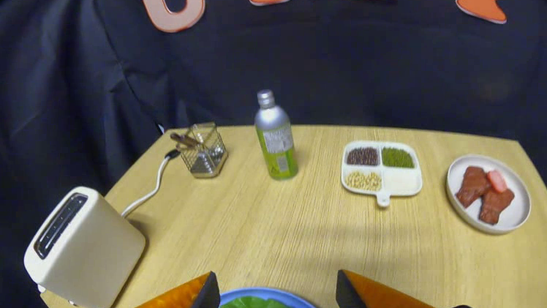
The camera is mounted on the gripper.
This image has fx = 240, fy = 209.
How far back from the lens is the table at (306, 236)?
14.0 in.
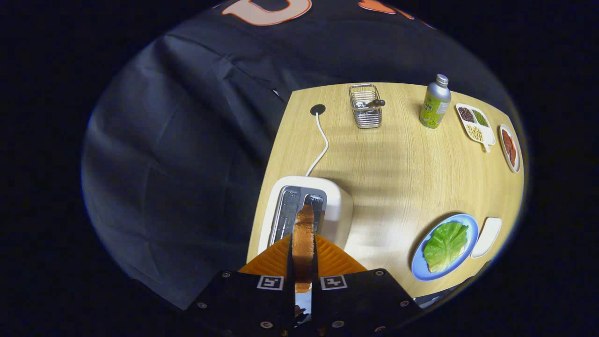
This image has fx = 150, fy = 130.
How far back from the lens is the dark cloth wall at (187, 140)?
19.5 in.
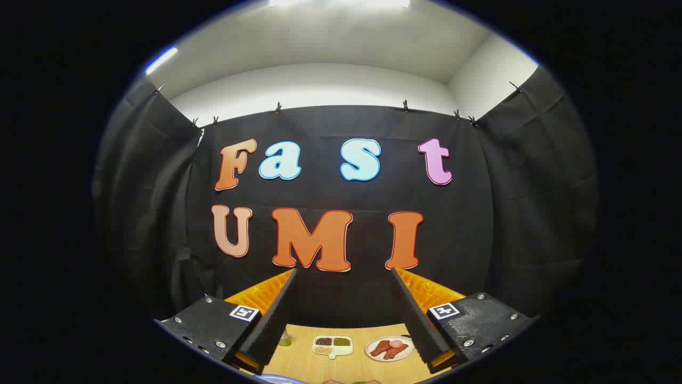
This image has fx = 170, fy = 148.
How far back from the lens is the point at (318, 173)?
29.7 in.
